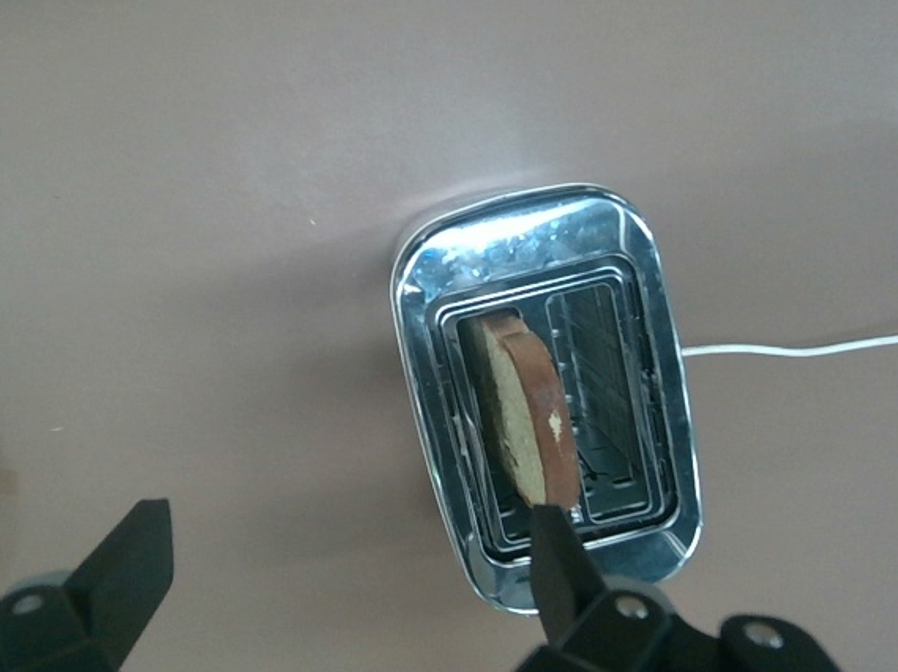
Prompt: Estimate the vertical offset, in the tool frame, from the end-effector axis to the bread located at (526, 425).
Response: Shift 2.2 centimeters down.

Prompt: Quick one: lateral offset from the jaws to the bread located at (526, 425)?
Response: Looks like 7.6 centimeters right.

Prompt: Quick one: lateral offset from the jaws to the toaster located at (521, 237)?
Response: Looks like 7.9 centimeters right.

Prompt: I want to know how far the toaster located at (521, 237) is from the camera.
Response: Maybe 33.1 centimeters.

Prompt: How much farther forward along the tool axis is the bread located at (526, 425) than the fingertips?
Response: It's 14.0 centimeters.

